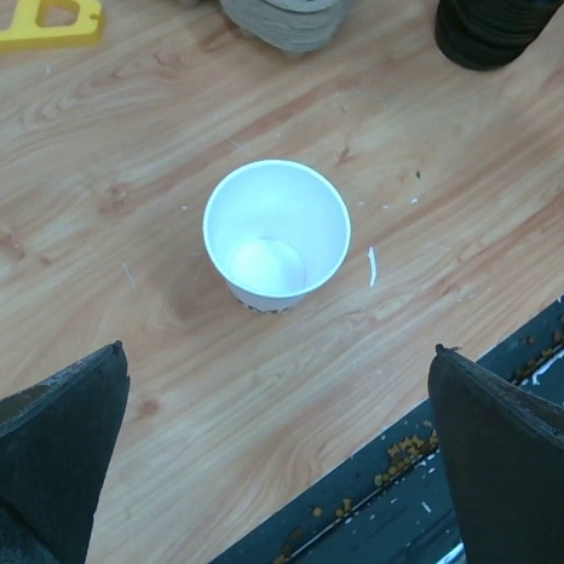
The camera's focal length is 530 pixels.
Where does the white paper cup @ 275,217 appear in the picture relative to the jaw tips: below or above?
above
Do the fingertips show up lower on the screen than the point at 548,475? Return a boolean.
false
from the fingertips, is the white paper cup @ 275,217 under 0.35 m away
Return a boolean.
true
